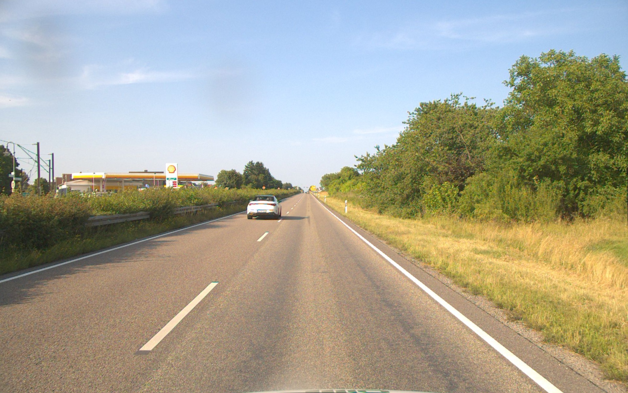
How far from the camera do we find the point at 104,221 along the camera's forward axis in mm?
16560

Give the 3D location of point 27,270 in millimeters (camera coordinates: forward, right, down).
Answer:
(10488, -5781, 1451)

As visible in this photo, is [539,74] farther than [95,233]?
Yes

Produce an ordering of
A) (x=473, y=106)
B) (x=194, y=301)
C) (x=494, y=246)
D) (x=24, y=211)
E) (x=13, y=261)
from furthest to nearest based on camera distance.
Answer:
(x=473, y=106) → (x=494, y=246) → (x=24, y=211) → (x=13, y=261) → (x=194, y=301)

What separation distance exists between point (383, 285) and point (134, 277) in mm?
4499

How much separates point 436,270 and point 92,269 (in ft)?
23.4

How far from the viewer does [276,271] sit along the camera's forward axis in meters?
10.4

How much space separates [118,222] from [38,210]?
6.40 m

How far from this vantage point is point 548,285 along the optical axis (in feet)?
30.2

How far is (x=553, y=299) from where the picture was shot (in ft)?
26.2

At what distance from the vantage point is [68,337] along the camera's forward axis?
5694 millimetres

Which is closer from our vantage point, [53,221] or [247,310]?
[247,310]

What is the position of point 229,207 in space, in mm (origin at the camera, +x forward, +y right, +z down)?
(39503, -6676, 993)

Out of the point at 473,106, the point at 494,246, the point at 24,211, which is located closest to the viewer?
the point at 24,211

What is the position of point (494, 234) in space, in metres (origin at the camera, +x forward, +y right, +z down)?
(20.07, 6.67, 1.51)

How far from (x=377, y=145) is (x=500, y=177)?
2035 centimetres

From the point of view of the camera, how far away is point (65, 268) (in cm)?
1065

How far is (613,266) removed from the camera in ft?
47.7

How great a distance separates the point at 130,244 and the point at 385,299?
33.3ft

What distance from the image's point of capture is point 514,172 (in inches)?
1183

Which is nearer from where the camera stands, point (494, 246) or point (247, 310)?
point (247, 310)

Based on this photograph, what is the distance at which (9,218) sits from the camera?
10724 mm

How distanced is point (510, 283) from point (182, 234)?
1302 cm
